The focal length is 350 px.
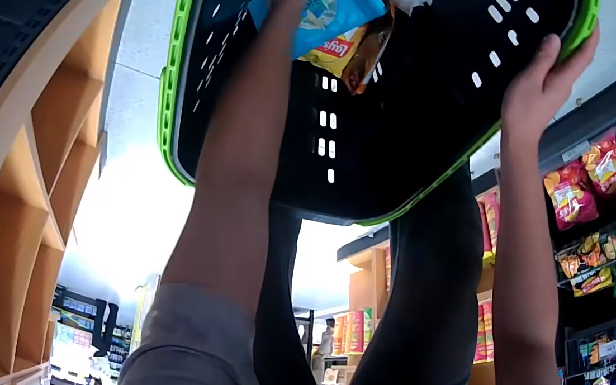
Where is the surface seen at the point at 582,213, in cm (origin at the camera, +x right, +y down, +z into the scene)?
(82.3, 7.1, 78.7)

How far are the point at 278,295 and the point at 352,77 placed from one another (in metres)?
0.39

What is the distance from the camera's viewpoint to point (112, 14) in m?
0.56

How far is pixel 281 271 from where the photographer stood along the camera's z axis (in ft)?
1.72

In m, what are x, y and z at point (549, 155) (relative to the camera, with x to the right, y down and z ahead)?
(0.751, -0.105, 0.869)

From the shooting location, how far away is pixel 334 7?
1.650ft

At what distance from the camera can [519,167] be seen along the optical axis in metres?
0.30

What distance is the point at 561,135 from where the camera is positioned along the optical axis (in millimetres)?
863

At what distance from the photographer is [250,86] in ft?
1.03

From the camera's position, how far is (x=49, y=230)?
64.6 cm

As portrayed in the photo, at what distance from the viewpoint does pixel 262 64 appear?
1.073 feet

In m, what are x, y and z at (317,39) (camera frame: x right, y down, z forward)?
(0.018, -0.265, 0.556)

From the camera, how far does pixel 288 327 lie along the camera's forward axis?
0.51 m
